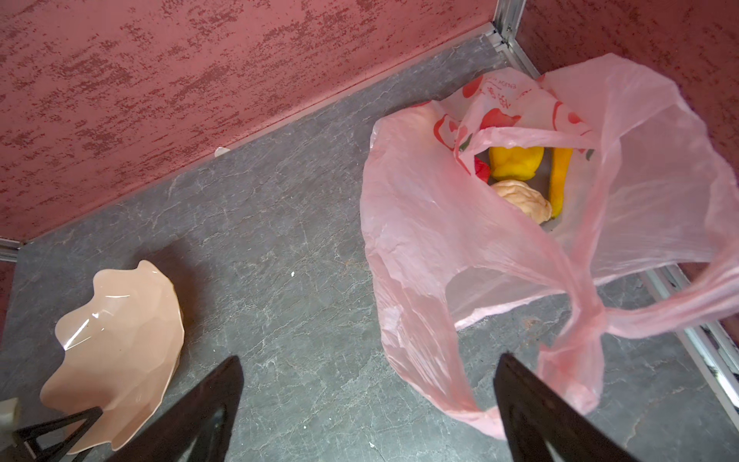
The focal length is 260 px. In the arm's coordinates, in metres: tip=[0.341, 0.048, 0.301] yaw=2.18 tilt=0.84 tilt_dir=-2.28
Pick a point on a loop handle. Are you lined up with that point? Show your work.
Loop handle: pixel (591, 320)
Where the gripper would land if it went straight down: (401, 347)
Error right in the picture ≈ 0.098 m
Error up in the picture ≈ 0.017 m
Picture right, in the arm's axes = (cos(yaw), sin(yaw)) = (cos(2.18), sin(2.18)) = (-0.572, 0.820)
Picture up, in the arm's axes = (-sin(yaw), cos(yaw)) = (-0.820, -0.572)
Move = error right * picture right + error up * picture up = 0.098 * (-0.572, 0.820) + 0.017 * (-0.820, -0.572) = (-0.070, 0.071) m
Goal = tip + move = (0.341, 0.048) + (-0.070, 0.071) = (0.271, 0.119) m
Distance to move = sqrt((-0.070)^2 + 0.071^2) = 0.100 m
Lined up (within 0.02 m)? 0.100 >= 0.02, so no
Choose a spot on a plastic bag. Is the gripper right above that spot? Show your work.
Plastic bag: pixel (420, 220)
Where the gripper would land if it went straight down: (401, 347)
Error right in the picture ≈ 0.019 m
Error up in the picture ≈ 0.101 m
Picture right, in the arm's axes = (cos(yaw), sin(yaw)) = (cos(2.18), sin(2.18)) = (-0.572, 0.820)
Picture up, in the arm's axes = (-sin(yaw), cos(yaw)) = (-0.820, -0.572)
Move = error right * picture right + error up * picture up = 0.019 * (-0.572, 0.820) + 0.101 * (-0.820, -0.572) = (-0.094, -0.042) m
Goal = tip + move = (0.341, 0.048) + (-0.094, -0.042) = (0.247, 0.006) m
Distance to move = sqrt((-0.094)^2 + (-0.042)^2) = 0.103 m
Lined up (within 0.02 m)? 0.103 >= 0.02, so no
